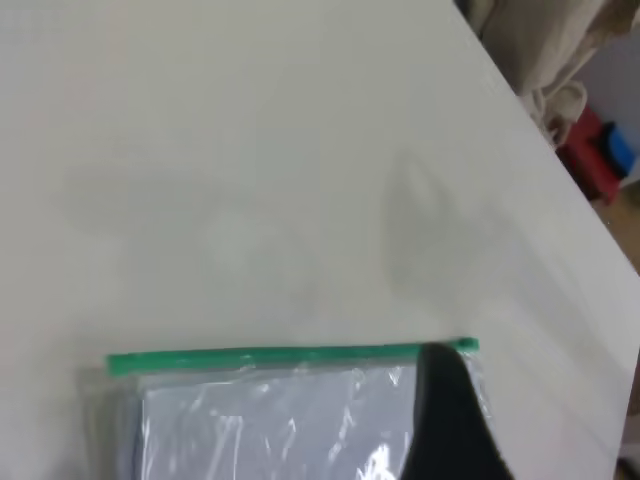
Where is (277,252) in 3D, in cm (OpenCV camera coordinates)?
(-3.5, 0.4, 43.8)

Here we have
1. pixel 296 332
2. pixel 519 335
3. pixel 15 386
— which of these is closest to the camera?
pixel 15 386

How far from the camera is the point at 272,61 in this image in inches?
20.06

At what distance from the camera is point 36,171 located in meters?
0.344

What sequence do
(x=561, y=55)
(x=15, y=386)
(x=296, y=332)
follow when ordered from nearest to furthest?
(x=15, y=386), (x=296, y=332), (x=561, y=55)

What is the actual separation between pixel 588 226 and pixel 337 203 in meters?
0.444

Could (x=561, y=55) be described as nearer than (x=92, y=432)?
No

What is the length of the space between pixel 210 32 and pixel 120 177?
15.9cm

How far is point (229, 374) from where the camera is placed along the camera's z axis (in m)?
0.377

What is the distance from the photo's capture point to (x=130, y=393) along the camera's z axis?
1.095ft

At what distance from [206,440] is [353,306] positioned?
0.159m

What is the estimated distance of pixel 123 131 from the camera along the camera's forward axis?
0.390m

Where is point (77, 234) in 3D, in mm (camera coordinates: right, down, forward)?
(-140, -7, 347)

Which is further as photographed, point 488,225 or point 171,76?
point 488,225

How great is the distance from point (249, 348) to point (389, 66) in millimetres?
359

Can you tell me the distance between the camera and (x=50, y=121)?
36.0cm

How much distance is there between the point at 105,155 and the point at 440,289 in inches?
11.98

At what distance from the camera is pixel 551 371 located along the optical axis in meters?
0.613

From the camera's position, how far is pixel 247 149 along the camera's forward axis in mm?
455

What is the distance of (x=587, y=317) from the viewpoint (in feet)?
2.318

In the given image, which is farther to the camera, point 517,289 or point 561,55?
point 561,55

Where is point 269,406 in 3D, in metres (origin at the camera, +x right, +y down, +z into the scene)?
(-0.036, 0.100, 0.386)

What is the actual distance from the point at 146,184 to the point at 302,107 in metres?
0.174
